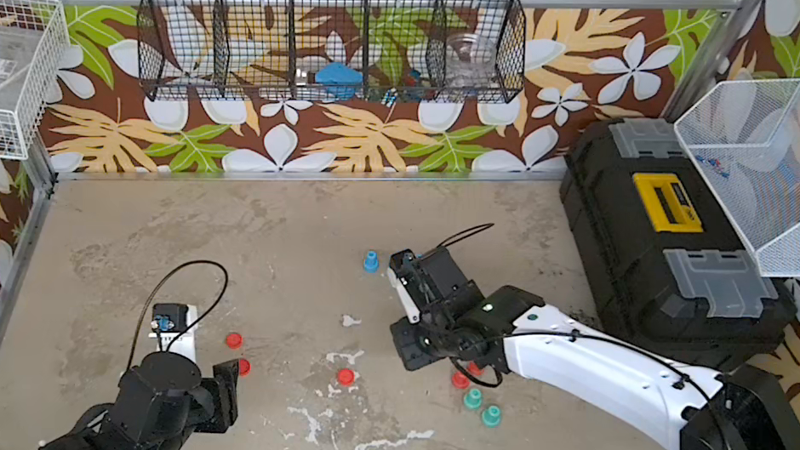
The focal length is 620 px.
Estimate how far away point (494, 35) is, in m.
0.98
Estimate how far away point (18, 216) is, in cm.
118.8
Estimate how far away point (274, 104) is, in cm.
114.5
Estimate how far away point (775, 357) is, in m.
0.91
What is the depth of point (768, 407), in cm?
46.7
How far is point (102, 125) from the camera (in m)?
1.18
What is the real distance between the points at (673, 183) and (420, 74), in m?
0.43
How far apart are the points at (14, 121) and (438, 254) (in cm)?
54.6
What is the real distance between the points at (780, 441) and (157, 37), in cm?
92.4
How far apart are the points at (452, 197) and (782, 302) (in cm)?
53.9
